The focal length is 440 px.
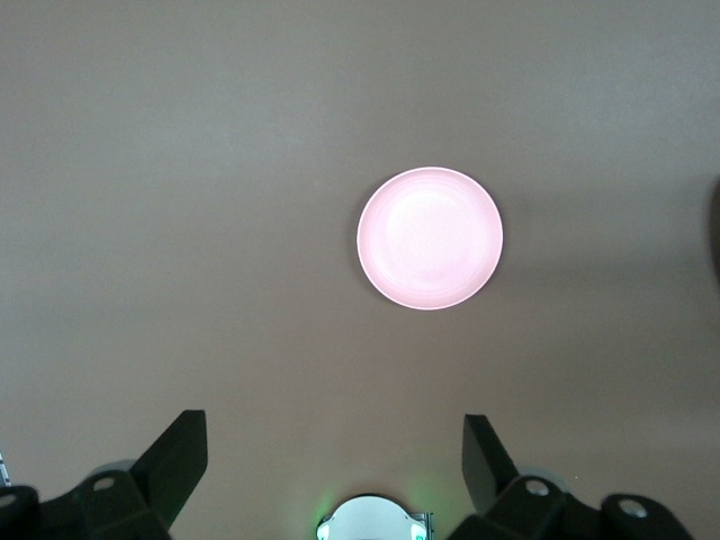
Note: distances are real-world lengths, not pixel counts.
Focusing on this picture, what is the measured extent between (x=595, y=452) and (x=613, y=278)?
0.288 metres

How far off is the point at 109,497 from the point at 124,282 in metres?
0.650

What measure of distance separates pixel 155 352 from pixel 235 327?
142 millimetres

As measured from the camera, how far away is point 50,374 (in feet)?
2.353

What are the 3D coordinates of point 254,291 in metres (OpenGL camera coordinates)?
(-0.164, -0.026, -0.659)

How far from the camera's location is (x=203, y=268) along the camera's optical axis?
2.146 ft

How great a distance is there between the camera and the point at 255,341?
0.679 meters

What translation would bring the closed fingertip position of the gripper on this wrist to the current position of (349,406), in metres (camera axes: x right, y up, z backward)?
(-0.012, -0.149, -0.533)

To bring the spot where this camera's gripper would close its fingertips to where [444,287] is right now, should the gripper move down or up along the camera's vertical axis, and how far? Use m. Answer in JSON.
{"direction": "up", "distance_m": 0.044}

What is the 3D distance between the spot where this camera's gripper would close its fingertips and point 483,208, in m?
0.488

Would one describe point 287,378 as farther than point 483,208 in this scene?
Yes

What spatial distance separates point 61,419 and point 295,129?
2.068 feet

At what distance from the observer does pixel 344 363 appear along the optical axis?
67.9 centimetres

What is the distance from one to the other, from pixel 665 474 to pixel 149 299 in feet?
2.831

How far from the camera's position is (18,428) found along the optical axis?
2.457 ft

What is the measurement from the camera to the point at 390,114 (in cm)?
58.3

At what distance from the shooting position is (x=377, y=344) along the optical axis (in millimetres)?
667

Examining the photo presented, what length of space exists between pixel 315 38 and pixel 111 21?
27.4 centimetres

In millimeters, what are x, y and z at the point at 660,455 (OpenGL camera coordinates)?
(471, -286, -685)

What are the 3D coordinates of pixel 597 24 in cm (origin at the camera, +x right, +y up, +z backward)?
(29.4, 31.4, -54.1)

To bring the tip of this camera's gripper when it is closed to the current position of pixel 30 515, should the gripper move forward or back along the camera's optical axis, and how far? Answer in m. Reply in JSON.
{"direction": "back", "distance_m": 0.068}

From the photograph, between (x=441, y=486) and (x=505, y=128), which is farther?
(x=441, y=486)

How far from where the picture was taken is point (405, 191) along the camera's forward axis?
0.602 metres

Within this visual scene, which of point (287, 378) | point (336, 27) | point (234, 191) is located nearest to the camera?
point (336, 27)

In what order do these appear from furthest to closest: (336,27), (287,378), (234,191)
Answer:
(287,378) > (234,191) > (336,27)

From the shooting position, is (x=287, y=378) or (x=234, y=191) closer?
(x=234, y=191)

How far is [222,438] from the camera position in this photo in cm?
72.7
